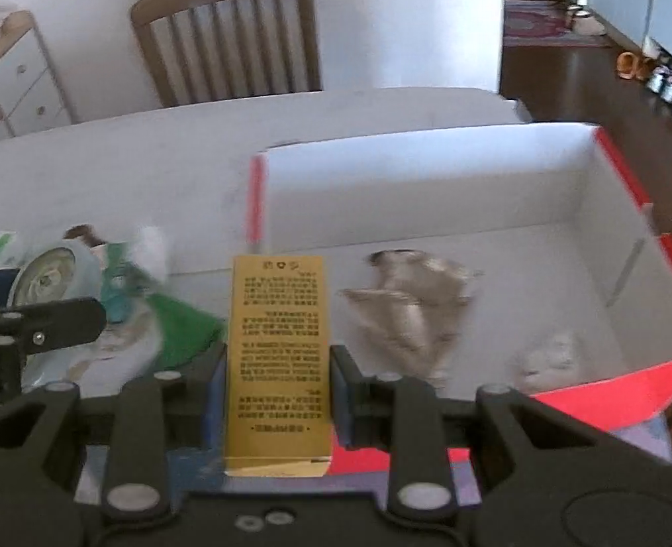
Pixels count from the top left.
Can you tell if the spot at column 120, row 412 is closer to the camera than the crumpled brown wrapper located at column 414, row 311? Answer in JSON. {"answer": true}
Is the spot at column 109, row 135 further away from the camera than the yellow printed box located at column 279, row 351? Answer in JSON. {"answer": true}
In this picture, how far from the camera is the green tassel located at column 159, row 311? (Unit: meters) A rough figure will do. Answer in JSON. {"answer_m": 0.41}
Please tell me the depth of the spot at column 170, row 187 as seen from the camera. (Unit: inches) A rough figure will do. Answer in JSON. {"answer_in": 21}
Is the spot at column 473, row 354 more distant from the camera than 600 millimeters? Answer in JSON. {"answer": false}
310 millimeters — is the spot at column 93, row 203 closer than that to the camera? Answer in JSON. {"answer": false}
